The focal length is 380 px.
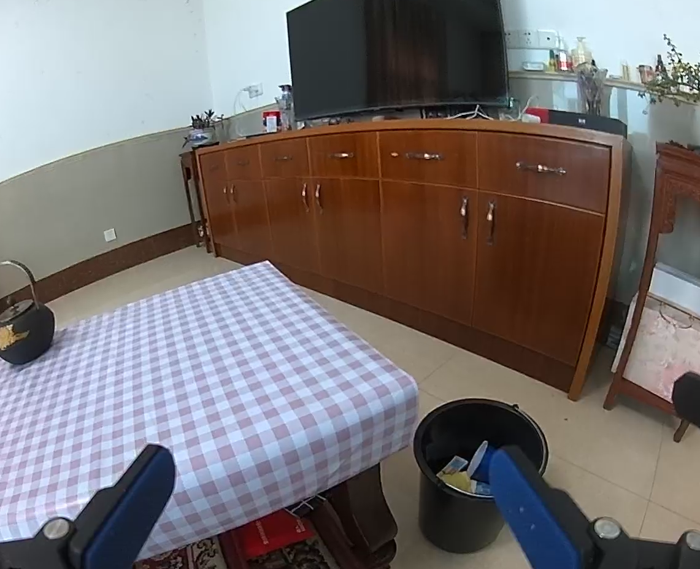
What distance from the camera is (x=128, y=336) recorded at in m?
0.56

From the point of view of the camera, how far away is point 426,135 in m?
1.10

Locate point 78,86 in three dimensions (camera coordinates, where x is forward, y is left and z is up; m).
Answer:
(1.905, 1.882, 1.539)

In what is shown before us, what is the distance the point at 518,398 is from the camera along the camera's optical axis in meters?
1.01

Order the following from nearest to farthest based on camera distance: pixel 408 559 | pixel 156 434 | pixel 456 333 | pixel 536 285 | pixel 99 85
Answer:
pixel 156 434
pixel 408 559
pixel 536 285
pixel 456 333
pixel 99 85

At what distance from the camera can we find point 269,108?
7.356 feet

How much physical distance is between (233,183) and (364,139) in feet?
3.39

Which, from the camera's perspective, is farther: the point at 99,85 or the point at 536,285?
the point at 99,85

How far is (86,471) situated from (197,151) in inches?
92.52

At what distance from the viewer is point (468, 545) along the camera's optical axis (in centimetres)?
55.8

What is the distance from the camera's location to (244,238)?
213.4 centimetres

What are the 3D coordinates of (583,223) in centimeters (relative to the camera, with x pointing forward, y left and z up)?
(83.6, -60.5, 17.9)

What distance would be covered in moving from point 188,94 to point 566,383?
3.08m

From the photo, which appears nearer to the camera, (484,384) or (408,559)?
(408,559)

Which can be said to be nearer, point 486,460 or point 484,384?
point 486,460

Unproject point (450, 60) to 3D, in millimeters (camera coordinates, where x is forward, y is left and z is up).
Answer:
(1201, -382, 856)

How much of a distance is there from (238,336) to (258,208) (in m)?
1.52

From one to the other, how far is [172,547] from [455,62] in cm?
154.7

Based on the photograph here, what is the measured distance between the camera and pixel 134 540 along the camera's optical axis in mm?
67

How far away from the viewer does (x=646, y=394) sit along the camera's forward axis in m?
0.81

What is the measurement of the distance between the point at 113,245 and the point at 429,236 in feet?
7.77

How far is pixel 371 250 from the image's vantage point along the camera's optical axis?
1439 millimetres

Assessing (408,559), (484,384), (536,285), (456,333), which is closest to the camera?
(408,559)
